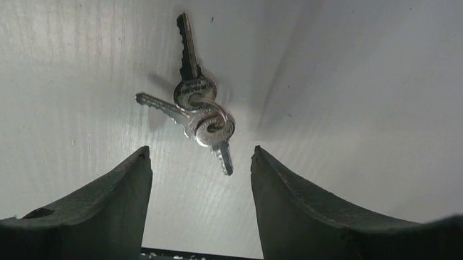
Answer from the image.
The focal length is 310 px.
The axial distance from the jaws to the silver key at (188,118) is 1.2 centimeters.
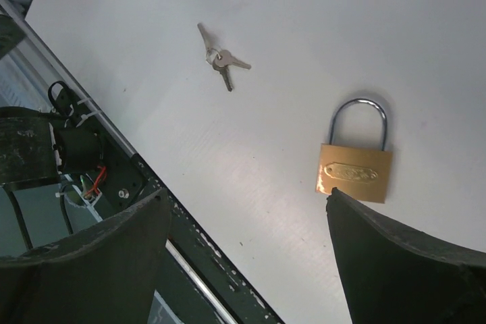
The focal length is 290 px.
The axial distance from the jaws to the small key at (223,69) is 21.5 centimeters.
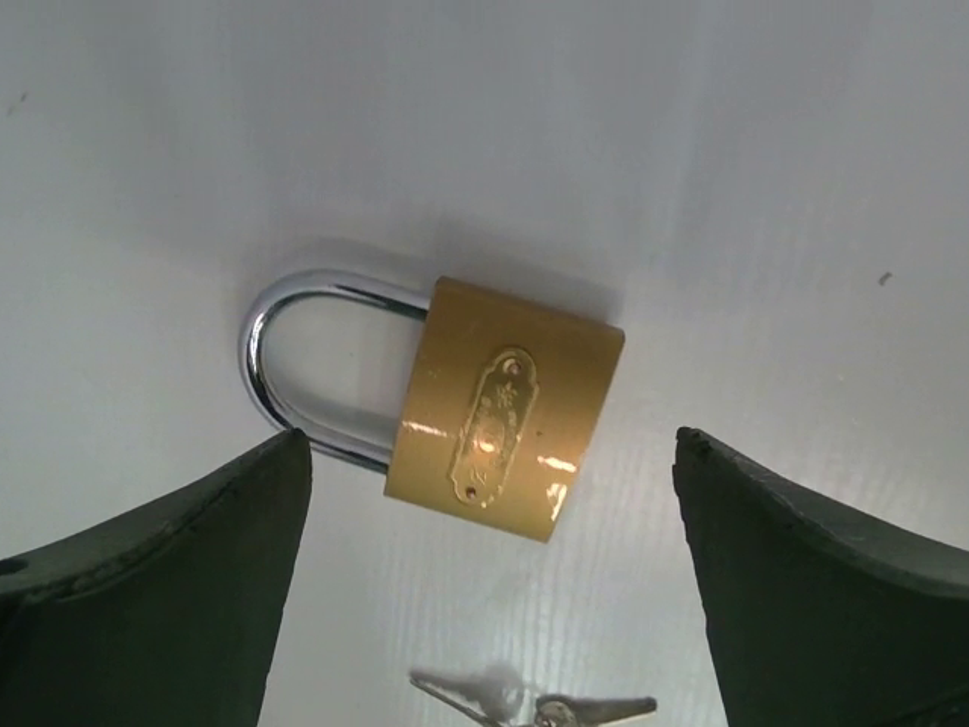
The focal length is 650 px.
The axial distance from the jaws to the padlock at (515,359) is 2.4 centimeters.
